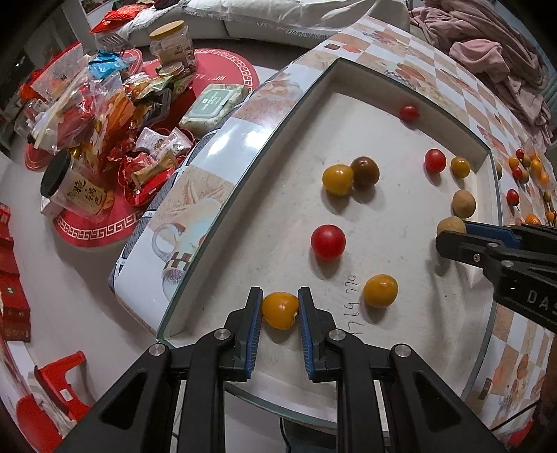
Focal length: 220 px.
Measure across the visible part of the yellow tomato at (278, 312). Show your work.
True size ≈ 2.1 cm
Edge pixels: (276, 329), (282, 291)
Size in the image = sqrt((282 - 276)^2 + (329 - 291)^2) = 38 px
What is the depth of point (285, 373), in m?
0.117
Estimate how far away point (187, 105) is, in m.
0.378
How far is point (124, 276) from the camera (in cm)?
13.7
